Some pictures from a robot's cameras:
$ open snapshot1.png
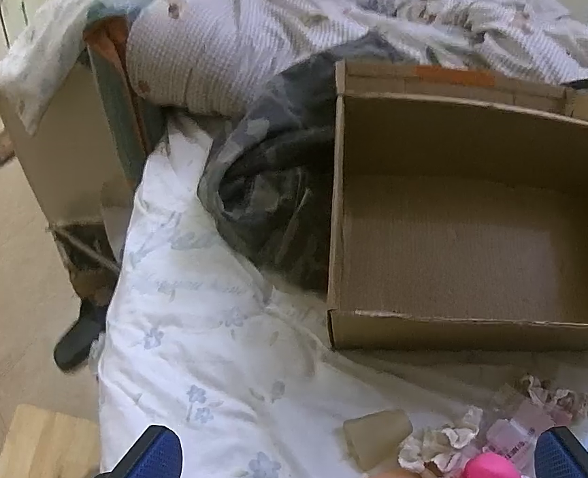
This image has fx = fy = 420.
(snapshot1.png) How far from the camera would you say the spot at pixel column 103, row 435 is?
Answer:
273mm
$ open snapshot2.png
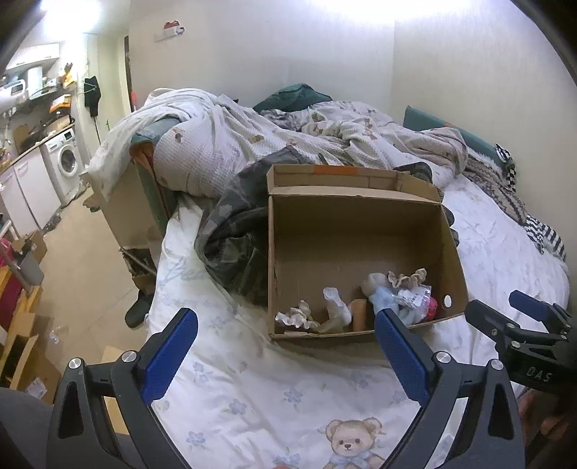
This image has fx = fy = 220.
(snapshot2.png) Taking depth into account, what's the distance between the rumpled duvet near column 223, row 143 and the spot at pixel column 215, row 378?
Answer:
515mm
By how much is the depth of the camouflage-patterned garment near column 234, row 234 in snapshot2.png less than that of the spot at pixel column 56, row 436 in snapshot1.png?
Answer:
212mm
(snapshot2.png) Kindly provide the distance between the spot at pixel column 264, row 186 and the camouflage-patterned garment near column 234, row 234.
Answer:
149mm
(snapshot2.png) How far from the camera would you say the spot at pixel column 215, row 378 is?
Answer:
241mm
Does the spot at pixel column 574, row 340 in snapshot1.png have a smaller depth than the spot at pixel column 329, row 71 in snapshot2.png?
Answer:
yes
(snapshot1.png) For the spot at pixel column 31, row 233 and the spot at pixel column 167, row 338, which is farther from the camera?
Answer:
the spot at pixel column 31, row 233
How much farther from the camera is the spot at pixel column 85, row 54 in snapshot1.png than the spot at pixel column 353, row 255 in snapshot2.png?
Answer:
274mm
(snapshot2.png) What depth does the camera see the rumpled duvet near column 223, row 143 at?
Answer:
511mm
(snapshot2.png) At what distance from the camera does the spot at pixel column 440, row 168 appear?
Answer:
686mm
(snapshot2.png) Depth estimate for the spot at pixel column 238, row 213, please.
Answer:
402mm
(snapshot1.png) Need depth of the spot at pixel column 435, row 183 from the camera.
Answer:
391mm
